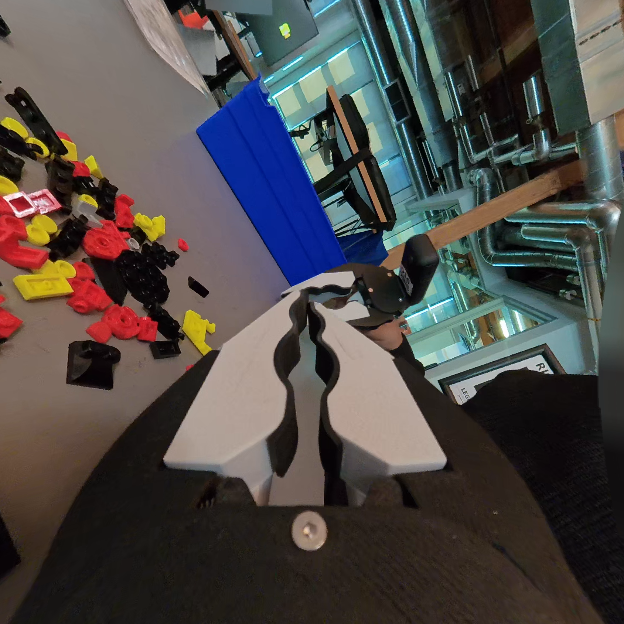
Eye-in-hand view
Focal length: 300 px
Please report the distance between the lens and the point at x=154, y=61. Give it in cm. Use a full sentence. Answer: The camera sees the point at x=154, y=61 at a depth of 36 cm.
Is the point at x=44, y=45 or is the blue bin at x=266, y=188 the farther one from the camera? Use a full sentence. Answer: From the camera's viewpoint, the farther of the point at x=44, y=45 and the blue bin at x=266, y=188 is the blue bin at x=266, y=188.
At what distance from the camera does the point at x=159, y=416 appear (cm)? Use a full sentence. Answer: The picture puts the point at x=159, y=416 at a depth of 7 cm.
camera to the point at x=530, y=53 distance pls
Give it in cm. Use a full sentence. Answer: The z-distance from the camera to the point at x=530, y=53 is 301 cm.
does the camera sit more than 10 cm from the point at x=153, y=436
True or false? Answer: false
the depth at the point at x=6, y=616 (cm)? Use a full sentence. Answer: The depth of the point at x=6, y=616 is 7 cm.
How far does the camera sit from the point at x=222, y=473 (cm)? Use a full sentence. Answer: The camera is separated from the point at x=222, y=473 by 6 cm.
How far is the blue bin at x=266, y=188 located from the point at x=222, y=473 (cm)? Use a full sentence. Answer: Going straight from the blue bin at x=266, y=188 to the point at x=222, y=473 covers 42 cm.
